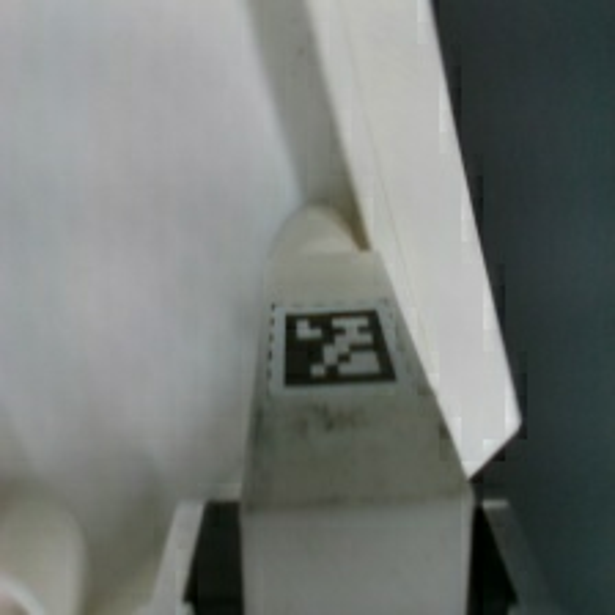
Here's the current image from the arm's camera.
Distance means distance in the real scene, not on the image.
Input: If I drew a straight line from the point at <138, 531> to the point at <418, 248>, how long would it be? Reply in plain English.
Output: Approximately 11.5 cm.
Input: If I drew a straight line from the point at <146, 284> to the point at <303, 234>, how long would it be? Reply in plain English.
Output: Approximately 5.3 cm.
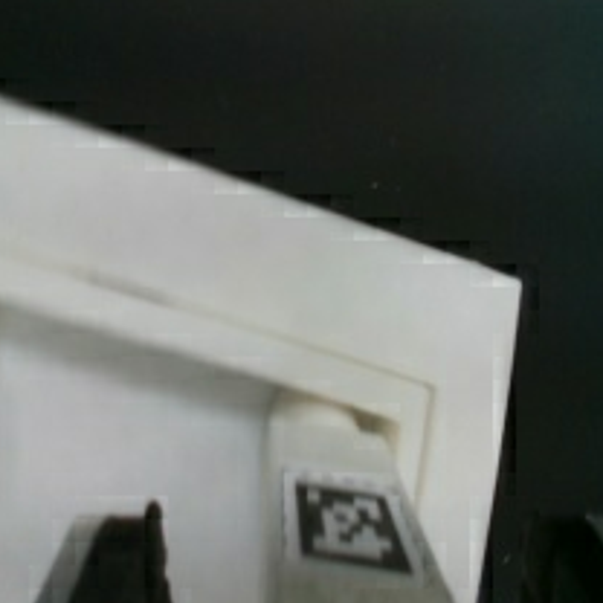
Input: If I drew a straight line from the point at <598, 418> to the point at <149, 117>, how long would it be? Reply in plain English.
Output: Approximately 16.2 cm.
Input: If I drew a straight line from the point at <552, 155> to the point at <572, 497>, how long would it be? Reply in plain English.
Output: Approximately 6.9 cm.
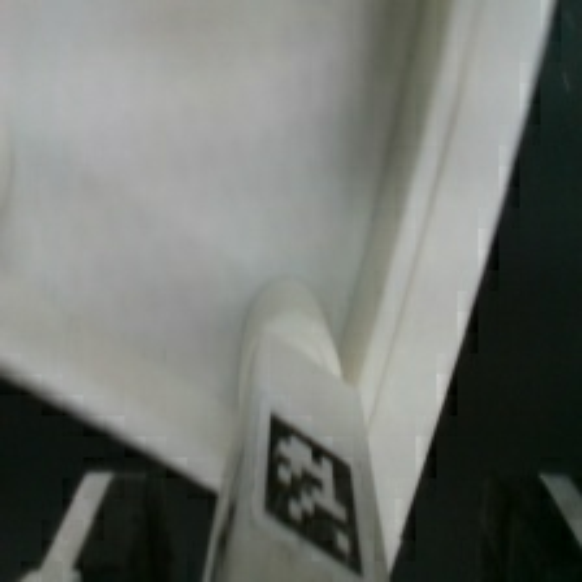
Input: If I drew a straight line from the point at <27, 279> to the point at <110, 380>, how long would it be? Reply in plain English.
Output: Approximately 4.0 cm.
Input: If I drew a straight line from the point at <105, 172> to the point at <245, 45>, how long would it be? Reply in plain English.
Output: Approximately 5.4 cm.
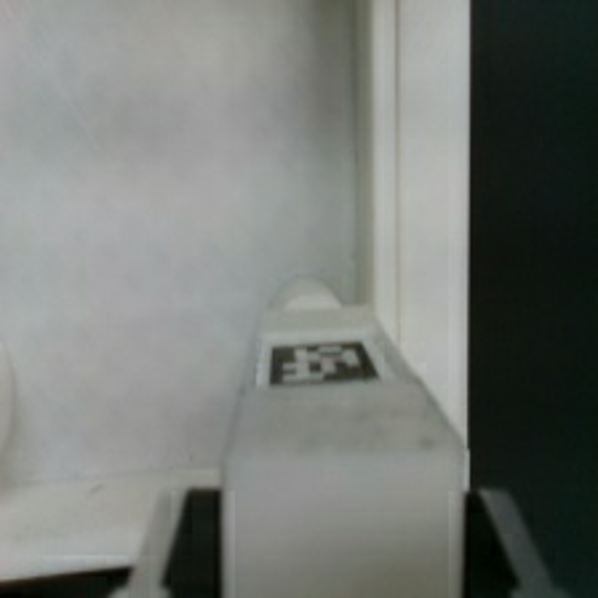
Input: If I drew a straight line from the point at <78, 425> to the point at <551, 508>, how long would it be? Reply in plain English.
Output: Approximately 17.4 cm.
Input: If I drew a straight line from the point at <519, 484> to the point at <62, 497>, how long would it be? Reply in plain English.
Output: Approximately 16.2 cm.
